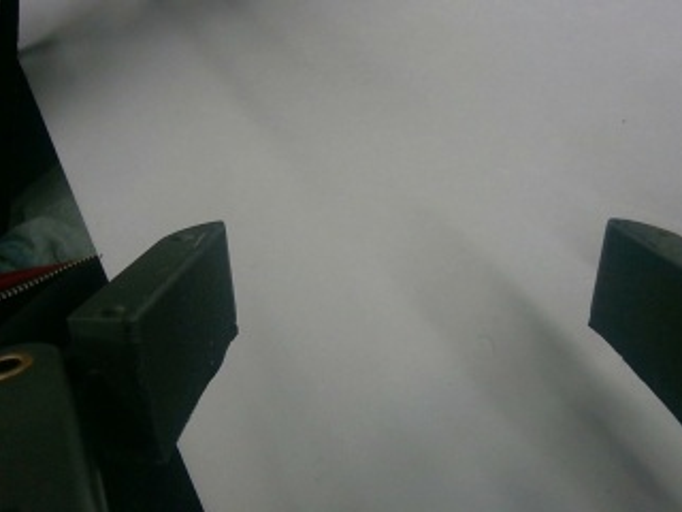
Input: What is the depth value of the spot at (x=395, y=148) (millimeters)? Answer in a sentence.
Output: The spot at (x=395, y=148) lies at roughly 182 mm from the camera.
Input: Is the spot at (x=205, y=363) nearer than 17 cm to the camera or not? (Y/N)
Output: Y
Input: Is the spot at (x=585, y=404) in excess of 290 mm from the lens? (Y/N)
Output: N
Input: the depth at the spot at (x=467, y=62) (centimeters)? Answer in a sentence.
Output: In this image, the depth of the spot at (x=467, y=62) is roughly 18.6 cm.
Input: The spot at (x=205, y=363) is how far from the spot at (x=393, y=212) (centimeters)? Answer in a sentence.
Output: Going straight from the spot at (x=393, y=212) to the spot at (x=205, y=363) covers 9.9 cm.
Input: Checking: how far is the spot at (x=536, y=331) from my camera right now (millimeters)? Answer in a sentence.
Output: The spot at (x=536, y=331) has a depth from the camera of 131 mm.
